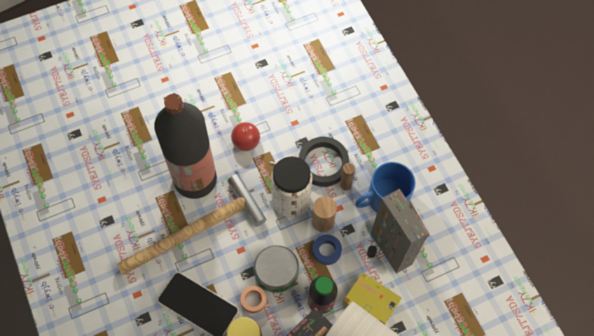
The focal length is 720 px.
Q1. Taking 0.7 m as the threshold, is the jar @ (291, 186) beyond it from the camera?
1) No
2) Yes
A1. 2

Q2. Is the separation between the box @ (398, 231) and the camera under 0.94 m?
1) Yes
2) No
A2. 2

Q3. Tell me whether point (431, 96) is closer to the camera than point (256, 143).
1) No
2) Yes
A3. 1

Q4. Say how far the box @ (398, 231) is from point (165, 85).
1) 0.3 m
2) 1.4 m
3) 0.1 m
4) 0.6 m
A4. 4

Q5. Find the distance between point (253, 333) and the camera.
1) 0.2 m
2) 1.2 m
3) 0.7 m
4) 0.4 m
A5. 2

